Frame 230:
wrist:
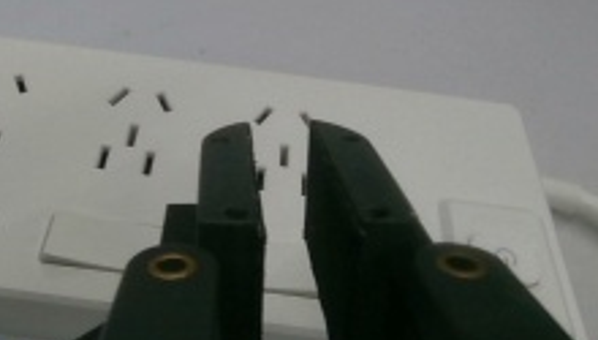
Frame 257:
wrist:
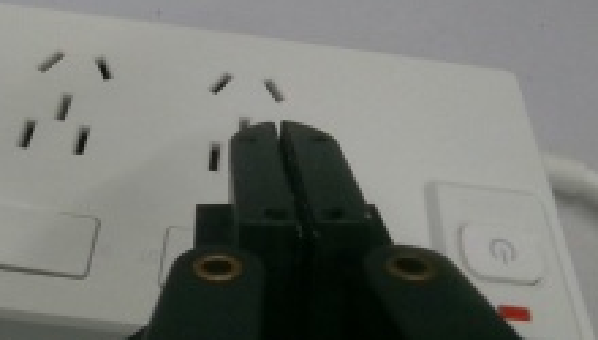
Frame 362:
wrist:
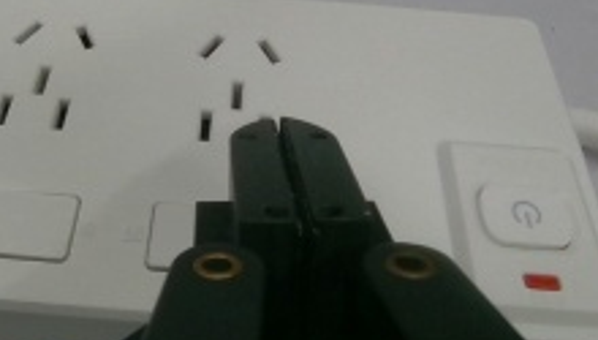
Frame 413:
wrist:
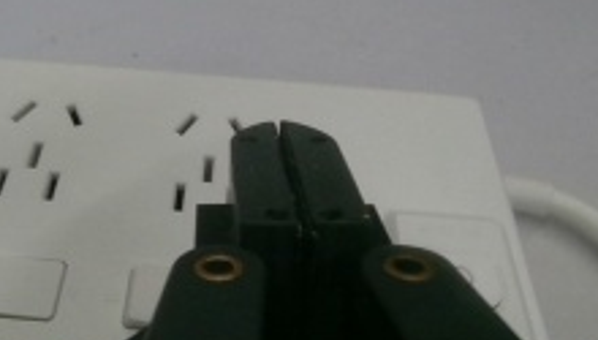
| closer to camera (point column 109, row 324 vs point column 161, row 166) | point column 109, row 324 |
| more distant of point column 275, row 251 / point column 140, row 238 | point column 140, row 238 |
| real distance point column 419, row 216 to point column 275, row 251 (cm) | 7.6 |
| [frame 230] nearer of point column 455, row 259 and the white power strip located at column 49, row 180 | point column 455, row 259 |
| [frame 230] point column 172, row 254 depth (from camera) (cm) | 7.5 |
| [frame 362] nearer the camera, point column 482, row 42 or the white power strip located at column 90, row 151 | white power strip located at column 90, row 151 |
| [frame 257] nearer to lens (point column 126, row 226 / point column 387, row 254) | point column 387, row 254 |
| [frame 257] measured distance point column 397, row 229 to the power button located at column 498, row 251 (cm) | 2.2 |
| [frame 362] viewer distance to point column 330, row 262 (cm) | 7.8 |
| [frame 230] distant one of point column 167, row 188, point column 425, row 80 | point column 425, row 80 |
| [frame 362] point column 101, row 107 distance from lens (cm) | 12.4 |
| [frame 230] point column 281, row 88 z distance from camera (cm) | 18.6 |
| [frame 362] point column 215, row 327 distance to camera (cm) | 6.1 |
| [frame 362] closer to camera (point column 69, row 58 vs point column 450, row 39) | point column 69, row 58 |
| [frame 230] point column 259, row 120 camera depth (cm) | 17.6 |
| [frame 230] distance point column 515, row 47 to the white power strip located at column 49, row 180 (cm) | 19.8 |
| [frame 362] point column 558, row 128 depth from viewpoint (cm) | 14.0 |
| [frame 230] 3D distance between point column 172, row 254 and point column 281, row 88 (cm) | 11.8 |
